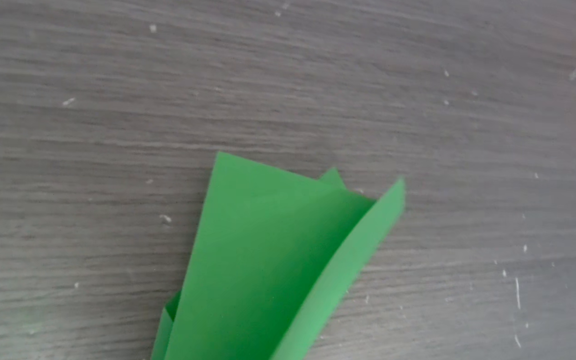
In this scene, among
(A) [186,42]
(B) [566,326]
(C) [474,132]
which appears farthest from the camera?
(B) [566,326]

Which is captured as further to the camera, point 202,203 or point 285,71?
point 285,71

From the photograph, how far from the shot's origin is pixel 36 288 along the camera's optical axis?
92 mm

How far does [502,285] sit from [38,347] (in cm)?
23.5

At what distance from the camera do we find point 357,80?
0.531ft

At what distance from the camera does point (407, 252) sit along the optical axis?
0.17 m

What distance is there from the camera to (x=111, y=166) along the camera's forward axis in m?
0.11

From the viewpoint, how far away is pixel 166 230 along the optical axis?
11.5 cm

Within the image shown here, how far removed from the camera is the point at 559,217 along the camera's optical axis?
0.22 meters

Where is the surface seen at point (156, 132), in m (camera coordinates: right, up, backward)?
(-0.053, 0.017, -0.117)

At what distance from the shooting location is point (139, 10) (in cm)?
11.9

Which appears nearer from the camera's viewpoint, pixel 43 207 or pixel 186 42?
pixel 43 207

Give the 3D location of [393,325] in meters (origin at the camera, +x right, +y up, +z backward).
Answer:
(0.052, -0.069, -0.160)

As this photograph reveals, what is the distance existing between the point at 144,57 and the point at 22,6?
4.3 centimetres

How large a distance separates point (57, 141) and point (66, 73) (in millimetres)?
24

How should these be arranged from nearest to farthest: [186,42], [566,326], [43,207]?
[43,207]
[186,42]
[566,326]

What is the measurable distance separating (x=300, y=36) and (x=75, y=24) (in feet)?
0.30

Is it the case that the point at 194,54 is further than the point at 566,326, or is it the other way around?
the point at 566,326

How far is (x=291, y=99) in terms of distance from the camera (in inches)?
5.70

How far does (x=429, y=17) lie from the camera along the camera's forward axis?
0.19 metres

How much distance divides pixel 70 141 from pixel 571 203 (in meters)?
0.28

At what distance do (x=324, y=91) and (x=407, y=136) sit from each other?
51 millimetres

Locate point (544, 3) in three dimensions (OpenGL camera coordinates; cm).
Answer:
(14.9, 9.6, -22.8)
